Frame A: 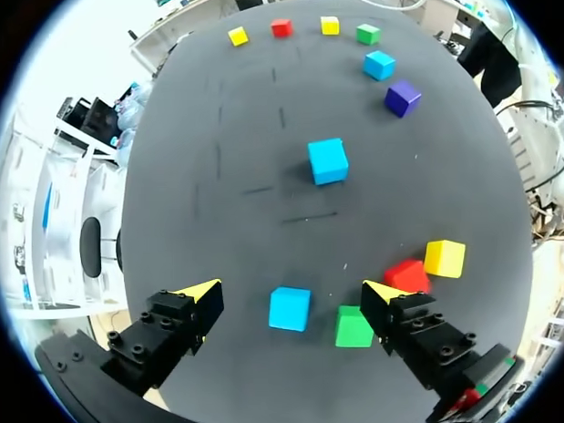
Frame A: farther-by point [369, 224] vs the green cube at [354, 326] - 41 mm.
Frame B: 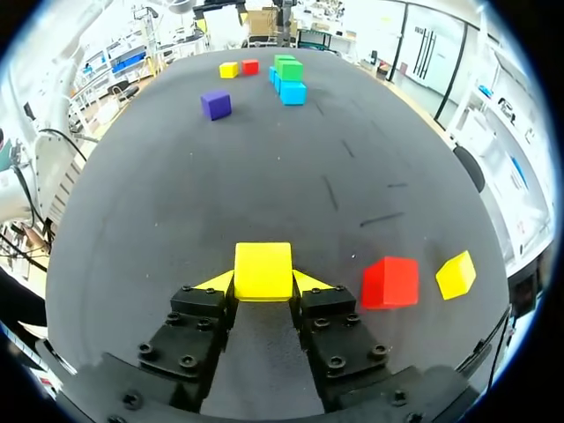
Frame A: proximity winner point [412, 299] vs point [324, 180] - Point [412, 299].
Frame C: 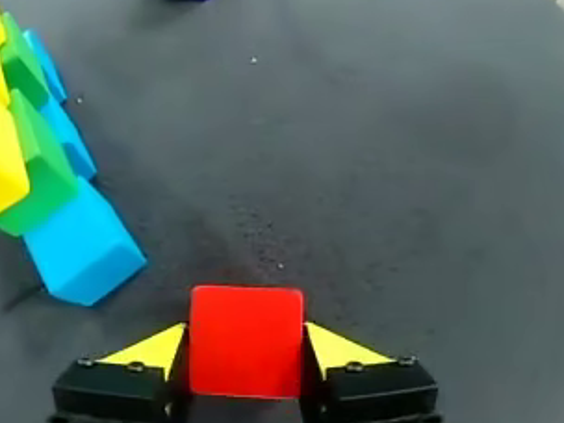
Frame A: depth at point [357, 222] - 168 mm.
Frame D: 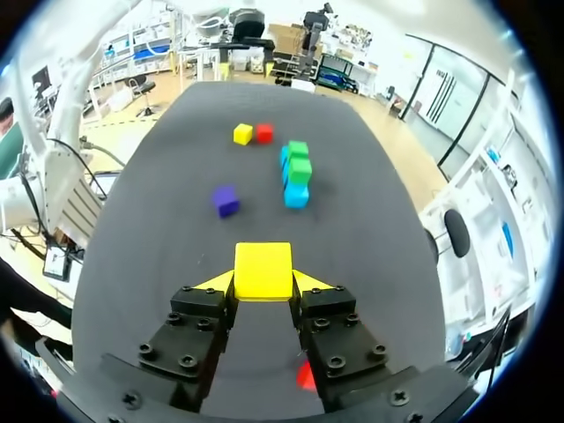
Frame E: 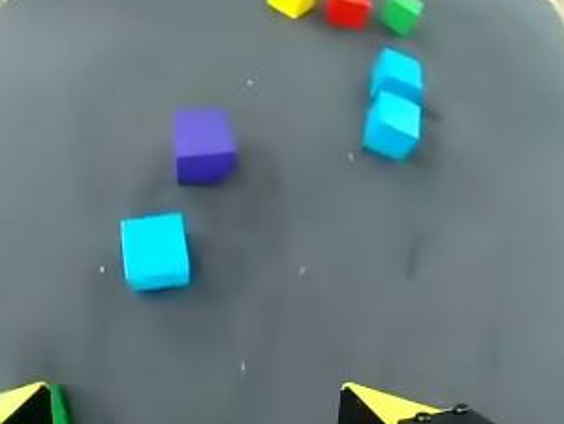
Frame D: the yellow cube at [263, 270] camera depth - 90 mm.
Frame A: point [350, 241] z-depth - 166 mm.
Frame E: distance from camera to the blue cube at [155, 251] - 178 mm.
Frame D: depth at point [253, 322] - 195 mm.
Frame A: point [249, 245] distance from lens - 187 mm.
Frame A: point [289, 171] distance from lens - 192 mm.
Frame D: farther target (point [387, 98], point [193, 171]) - Point [387, 98].
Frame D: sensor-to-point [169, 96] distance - 2097 mm.
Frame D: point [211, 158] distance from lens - 343 mm.
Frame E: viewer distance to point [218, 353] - 195 mm.
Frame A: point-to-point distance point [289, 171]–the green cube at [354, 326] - 156 mm.
